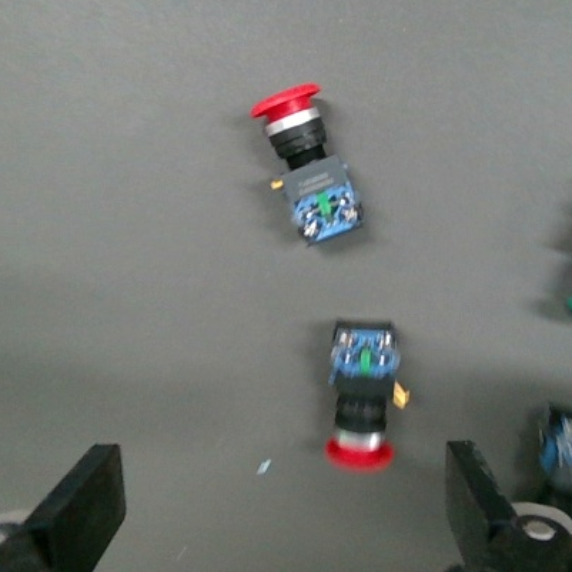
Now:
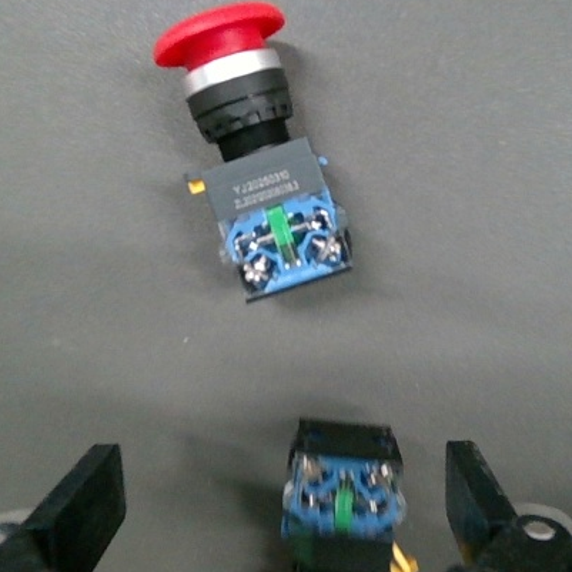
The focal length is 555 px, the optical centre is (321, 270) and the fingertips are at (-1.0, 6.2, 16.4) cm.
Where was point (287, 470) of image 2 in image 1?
[332, 341]
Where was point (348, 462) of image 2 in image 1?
[368, 333]
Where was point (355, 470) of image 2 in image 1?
[372, 337]
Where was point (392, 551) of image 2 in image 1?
[394, 384]
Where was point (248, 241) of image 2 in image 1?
[307, 212]
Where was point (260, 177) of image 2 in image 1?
[312, 177]
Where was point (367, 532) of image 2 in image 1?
[379, 374]
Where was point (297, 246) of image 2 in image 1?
[333, 213]
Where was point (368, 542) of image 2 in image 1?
[379, 380]
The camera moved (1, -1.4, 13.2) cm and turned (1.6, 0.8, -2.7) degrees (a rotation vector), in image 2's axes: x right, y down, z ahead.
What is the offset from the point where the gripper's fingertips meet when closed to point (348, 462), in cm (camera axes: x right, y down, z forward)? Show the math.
Same point in image 1: (368, 333)
Lens distortion: small
With the camera's turn undone = (368, 333) rotated by (-1.6, -0.8, 2.7) degrees = (357, 351)
Shift in y = 351 − 462 = -111 px
Pixels from centre = 351 − 270 = 81 px
Depth = (focal length × move down − pixels from centre × move ahead) / shift = (555 × (-1.4) − 81 × 13.2) / (-111) = (-777 − 1069.2) / (-111) = -1846.2 / (-111) = 16.6 cm
Right of the camera = (x − centre x) × depth / focal length = (348 − 321) × 16.6 / 555 = 0.8 cm
Down from the camera = (y − centre y) × depth / focal length = (462 − 270) × 16.6 / 555 = 5.7 cm
From the fingertips = (right, down, depth) − fingertips = (0.8, 5.7, 16.6) − (-1.0, 6.2, 16.4) = (1.8, -0.5, 0.2) cm
Between the fingers? yes
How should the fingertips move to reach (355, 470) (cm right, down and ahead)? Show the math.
Same point in image 1: (372, 337)
Lens distortion: small
With the camera's turn undone = (372, 337) rotated by (-1.6, -0.8, 2.7) degrees = (361, 355)
Shift in y = 355 − 470 = -115 px
Pixels from centre = 355 − 270 = 85 px
Depth = (focal length × move down − pixels from centre × move ahead) / shift = (555 × (-1.4) − 85 × 13.2) / (-115) = (-777 − 1122) / (-115) = -1899 / (-115) = 16.5 cm
Right of the camera = (x − centre x) × depth / focal length = (355 − 321) × 16.5 / 555 = 1.0 cm
Down from the camera = (y − centre y) × depth / focal length = (470 − 270) × 16.5 / 555 = 5.9 cm
From the fingertips = (right, down, depth) − fingertips = (1.0, 5.9, 16.5) − (-1.0, 6.2, 16.4) = (2.0, -0.3, 0.1) cm
Between the fingers? maybe
